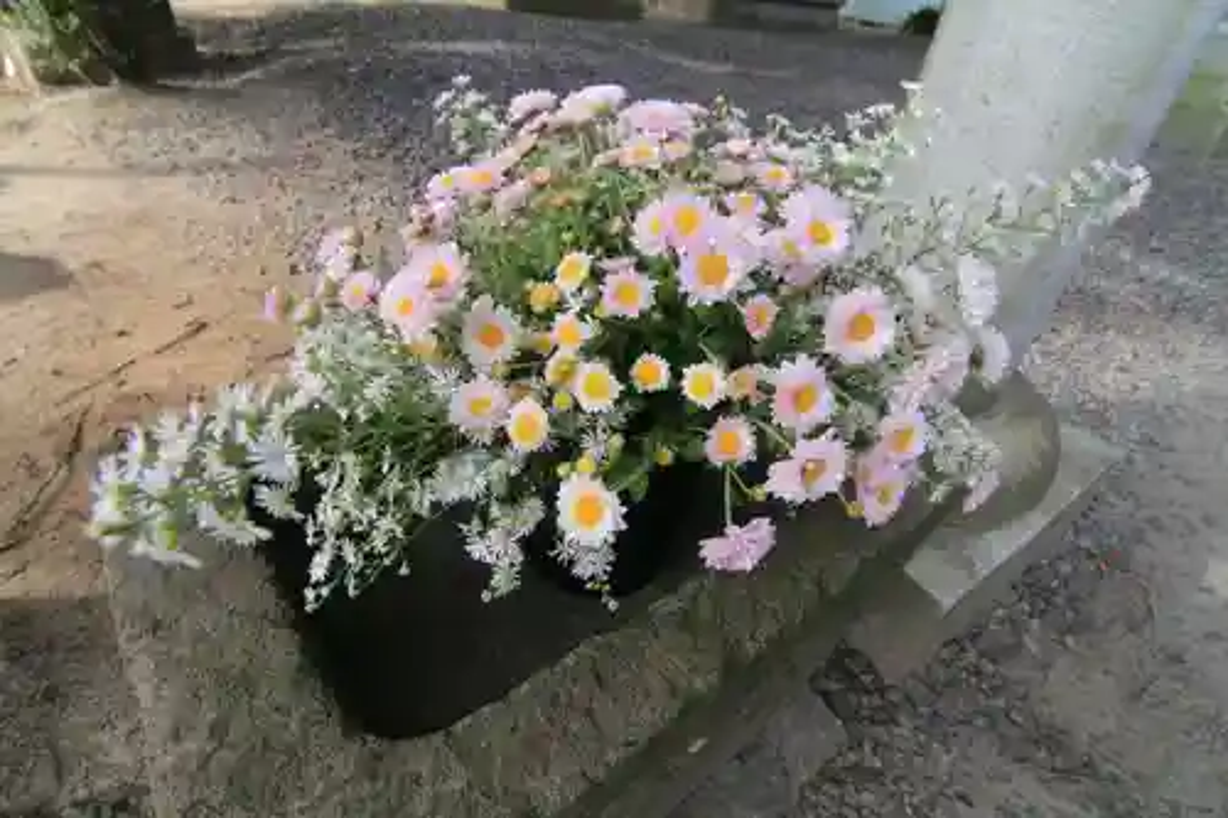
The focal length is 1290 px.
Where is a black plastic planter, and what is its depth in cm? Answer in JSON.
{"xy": [465, 634], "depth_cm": 80.2}
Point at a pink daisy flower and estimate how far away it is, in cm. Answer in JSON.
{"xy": [809, 470], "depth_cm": 67.7}
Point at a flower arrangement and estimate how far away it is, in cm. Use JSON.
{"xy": [615, 345], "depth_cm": 69.7}
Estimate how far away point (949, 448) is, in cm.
75.6
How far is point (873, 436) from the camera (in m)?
0.708
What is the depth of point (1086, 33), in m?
0.917
